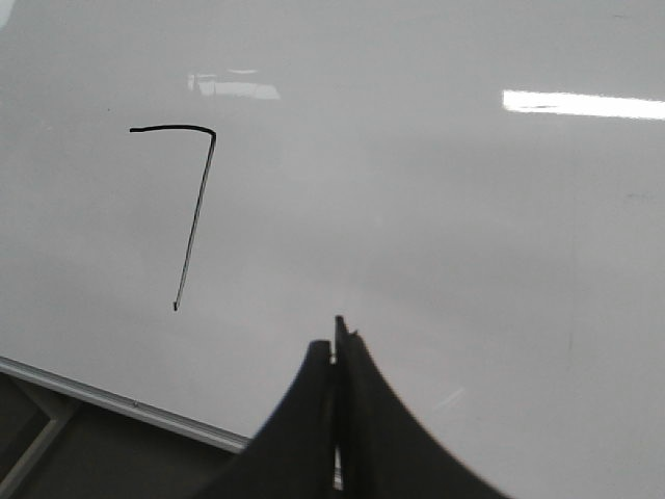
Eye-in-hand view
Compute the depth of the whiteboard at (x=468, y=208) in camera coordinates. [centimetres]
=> Approximately 34.0 cm.
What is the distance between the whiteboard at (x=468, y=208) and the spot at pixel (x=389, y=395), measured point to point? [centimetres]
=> Approximately 26.9 cm.
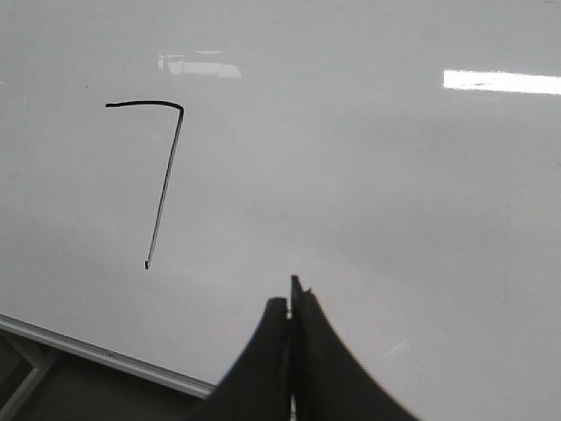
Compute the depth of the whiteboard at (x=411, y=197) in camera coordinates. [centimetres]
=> Approximately 34.1 cm.
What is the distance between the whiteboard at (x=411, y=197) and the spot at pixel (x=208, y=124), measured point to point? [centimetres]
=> Approximately 18.4 cm.
